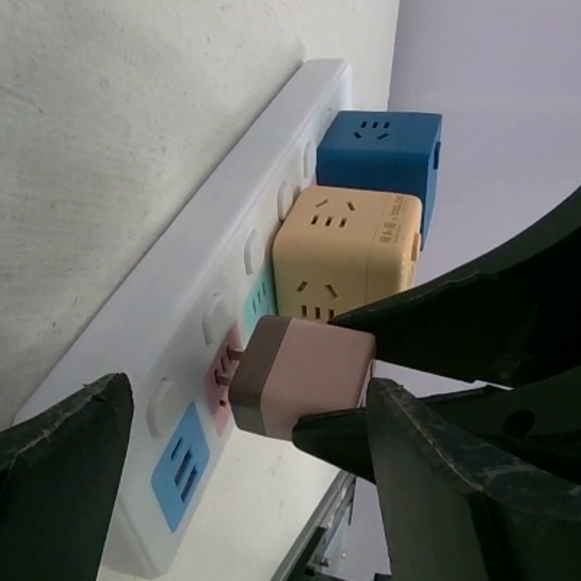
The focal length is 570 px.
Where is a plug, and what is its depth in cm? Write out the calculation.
Location: (299, 379)
Endpoints: (286, 441), (312, 322)
Size in the image = √((312 − 286)² + (441 − 322)²) = 122 px
Physical size ≈ 4.4 cm
Distance = focal length × physical size ÷ size in the image = 570 × 4.4 ÷ 122 = 20.6 cm
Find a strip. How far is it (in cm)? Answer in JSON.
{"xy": [236, 218], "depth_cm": 22.1}
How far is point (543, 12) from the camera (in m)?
0.69
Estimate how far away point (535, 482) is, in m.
0.08
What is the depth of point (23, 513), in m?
0.09
